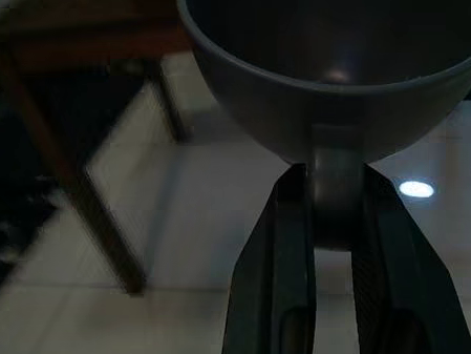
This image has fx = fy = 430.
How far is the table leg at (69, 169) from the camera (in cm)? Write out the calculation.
True span ≈ 4.2 cm
Opposite edges: (56, 178), (78, 164)
Span in pixels = √((78 - 56)² + (178 - 164)²) = 26 px
Distance = focal length · true span / span in pixels = 430 · 4.2 / 26 = 69.5 cm
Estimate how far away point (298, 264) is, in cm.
7.0
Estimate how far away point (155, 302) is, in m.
0.861
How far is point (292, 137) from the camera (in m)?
0.102
